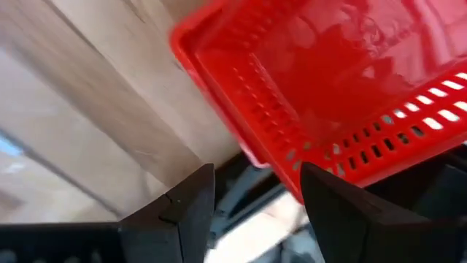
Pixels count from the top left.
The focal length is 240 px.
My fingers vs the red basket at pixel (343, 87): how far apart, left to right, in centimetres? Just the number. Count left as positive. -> -7.0
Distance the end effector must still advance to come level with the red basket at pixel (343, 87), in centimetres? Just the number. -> 8.7
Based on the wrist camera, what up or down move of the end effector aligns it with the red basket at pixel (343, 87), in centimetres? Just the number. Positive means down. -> -2.4
